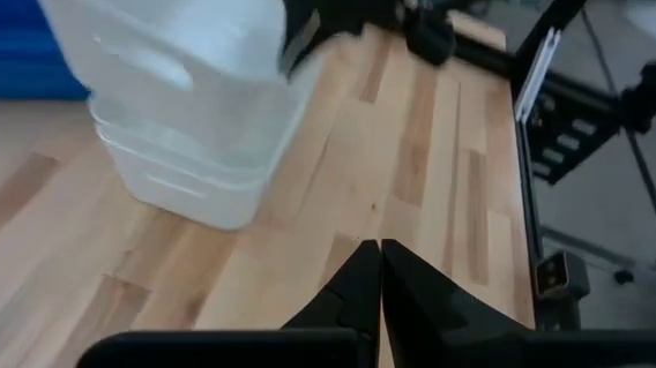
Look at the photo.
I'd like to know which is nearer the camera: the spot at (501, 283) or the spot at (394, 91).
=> the spot at (501, 283)
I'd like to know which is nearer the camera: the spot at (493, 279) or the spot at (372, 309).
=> the spot at (372, 309)
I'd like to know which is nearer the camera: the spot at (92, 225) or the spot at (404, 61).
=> the spot at (92, 225)
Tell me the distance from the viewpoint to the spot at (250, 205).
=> 13.1 inches
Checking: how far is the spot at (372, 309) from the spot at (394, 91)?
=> 21.5 inches
